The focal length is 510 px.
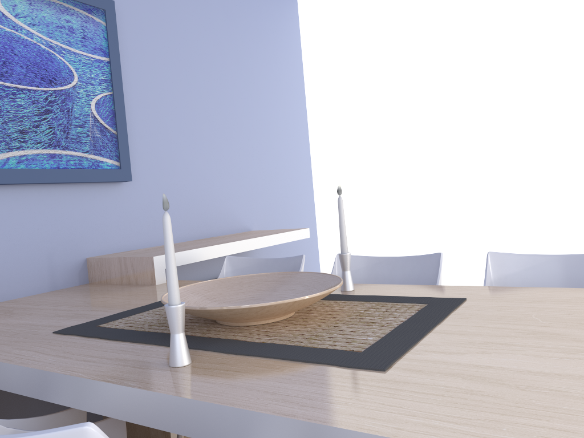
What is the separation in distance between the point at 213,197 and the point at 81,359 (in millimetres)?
2092

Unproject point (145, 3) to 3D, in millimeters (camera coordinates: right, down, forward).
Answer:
(-806, -1186, 2786)

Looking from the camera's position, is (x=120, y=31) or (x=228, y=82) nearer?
(x=120, y=31)

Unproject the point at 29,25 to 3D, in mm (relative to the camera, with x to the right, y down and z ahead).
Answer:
(-1116, -823, 2149)

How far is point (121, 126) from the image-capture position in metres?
2.52

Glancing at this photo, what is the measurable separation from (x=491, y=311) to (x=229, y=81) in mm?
2582

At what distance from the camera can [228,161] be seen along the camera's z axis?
10.9 feet

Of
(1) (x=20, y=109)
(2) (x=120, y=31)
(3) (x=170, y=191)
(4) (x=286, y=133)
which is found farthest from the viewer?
(4) (x=286, y=133)

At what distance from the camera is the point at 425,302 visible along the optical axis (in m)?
1.37

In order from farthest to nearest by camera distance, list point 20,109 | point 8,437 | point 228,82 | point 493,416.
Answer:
point 228,82, point 20,109, point 493,416, point 8,437

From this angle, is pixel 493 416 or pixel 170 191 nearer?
pixel 493 416

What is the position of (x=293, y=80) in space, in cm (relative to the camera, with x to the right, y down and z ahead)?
(2, -111, 405)

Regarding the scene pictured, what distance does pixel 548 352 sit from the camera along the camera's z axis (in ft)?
2.98

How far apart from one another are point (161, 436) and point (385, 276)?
1206 mm

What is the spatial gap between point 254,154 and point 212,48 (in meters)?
0.76

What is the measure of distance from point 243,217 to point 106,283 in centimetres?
124

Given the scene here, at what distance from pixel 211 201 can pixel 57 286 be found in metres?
1.12

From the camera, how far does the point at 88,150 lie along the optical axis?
236cm

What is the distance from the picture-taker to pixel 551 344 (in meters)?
0.95

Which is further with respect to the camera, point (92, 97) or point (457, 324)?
point (92, 97)

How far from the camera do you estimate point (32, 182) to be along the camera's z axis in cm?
212

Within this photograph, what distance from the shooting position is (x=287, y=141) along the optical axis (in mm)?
3921

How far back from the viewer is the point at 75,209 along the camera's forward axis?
236 cm
